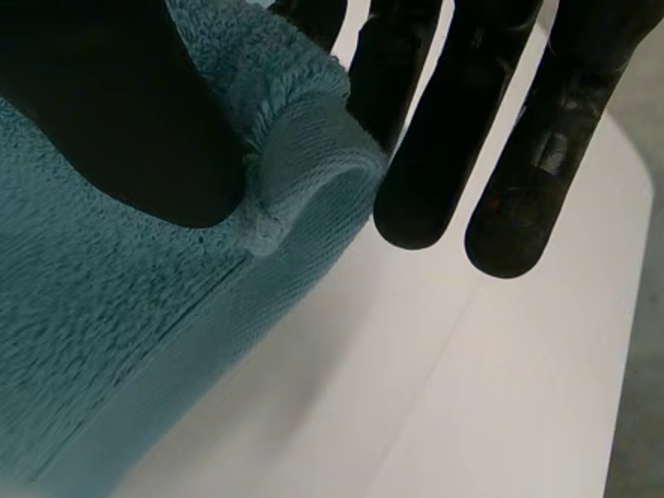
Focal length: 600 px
(1) Between the point at (182,438) and the point at (410,286), which is further from where the shot was taken? Answer in a sentence.
Solution: The point at (410,286) is the farther one.
(2) distance camera the point at (172,465)
Tell me briefly.
Solution: About 0.180 m from the camera.
(3) Now find how far the point at (307,409) is from the point at (410,286). Tell me briefly.
Solution: About 0.092 m, straight-line.
(4) I'd like the distance from the camera to the point at (307,409). Answer in a sentence.
Solution: I'd say 0.221 m.
(5) Depth estimate for the point at (633,122), please. Tell me briefly.
Solution: Depth: 0.632 m.
(6) Distance of the point at (625,200) from the lens? Answer in a sentence.
Solution: It's roughly 0.546 m from the lens.
(7) Give the depth of the point at (523,354) relative to the camera. Tell me briefly.
Solution: Estimated at 0.331 m.
